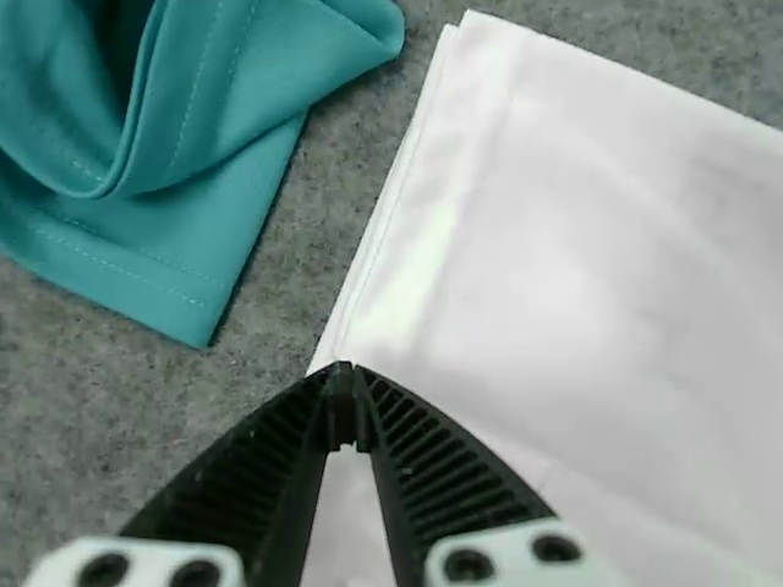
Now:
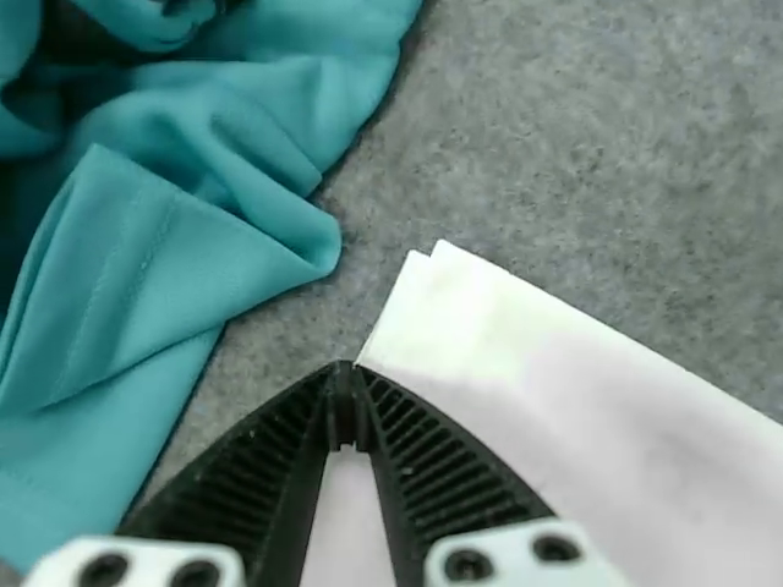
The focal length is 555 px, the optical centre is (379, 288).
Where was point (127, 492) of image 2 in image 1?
[236, 267]
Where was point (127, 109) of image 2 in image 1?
out of view
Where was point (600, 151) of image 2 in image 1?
out of view
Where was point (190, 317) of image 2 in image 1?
[278, 103]
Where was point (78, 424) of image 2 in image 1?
[190, 212]
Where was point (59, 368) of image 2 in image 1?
[174, 144]
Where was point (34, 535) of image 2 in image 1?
[160, 308]
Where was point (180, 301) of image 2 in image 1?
[269, 86]
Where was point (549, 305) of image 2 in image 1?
[605, 75]
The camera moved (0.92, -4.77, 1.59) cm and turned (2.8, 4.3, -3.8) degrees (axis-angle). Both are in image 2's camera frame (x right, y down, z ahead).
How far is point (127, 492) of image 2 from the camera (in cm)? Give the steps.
Same point in image 1: (236, 267)
Lens distortion: small
With the camera's turn undone = (236, 267) rotated by (-2.8, -4.3, 3.8) degrees = (192, 283)
Parallax in y = 283 - 492 = -209 px
Pixels from centre = 283 - 288 = -5 px
Depth = (focal length * move down - pixels from centre * move ahead) / parallax = (555 * (-4.77) - (-5) * 1.59) / (-209) = (-2647.35 - (-7.95)) / (-209) = -2639.4 / (-209) = 12.6 cm
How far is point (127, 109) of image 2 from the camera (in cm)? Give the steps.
Same point in image 1: out of view, so can't triangulate
Estimated depth ≈ 11.3 cm
